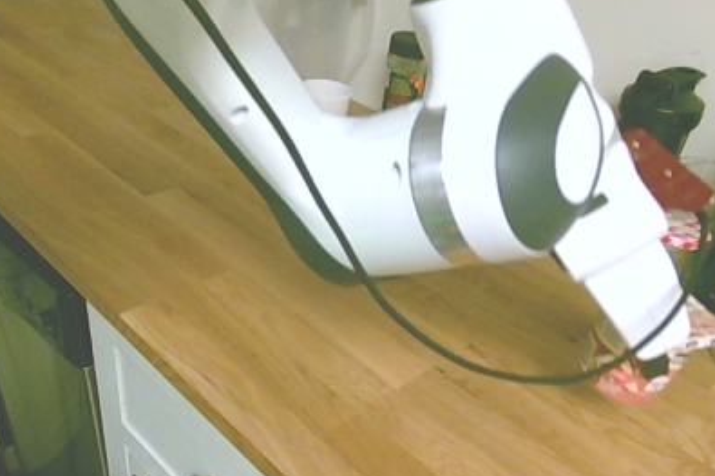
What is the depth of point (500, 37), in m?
0.360
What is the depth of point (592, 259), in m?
0.416
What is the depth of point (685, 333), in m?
0.439
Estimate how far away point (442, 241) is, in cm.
36.9
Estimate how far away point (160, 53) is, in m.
0.330
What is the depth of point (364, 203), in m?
0.385
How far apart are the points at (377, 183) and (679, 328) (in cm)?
21.4
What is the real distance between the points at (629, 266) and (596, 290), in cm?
2.3
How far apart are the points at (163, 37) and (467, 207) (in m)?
0.161
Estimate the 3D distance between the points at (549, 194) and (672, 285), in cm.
13.3
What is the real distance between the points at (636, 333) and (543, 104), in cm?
17.1
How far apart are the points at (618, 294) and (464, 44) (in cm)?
17.5
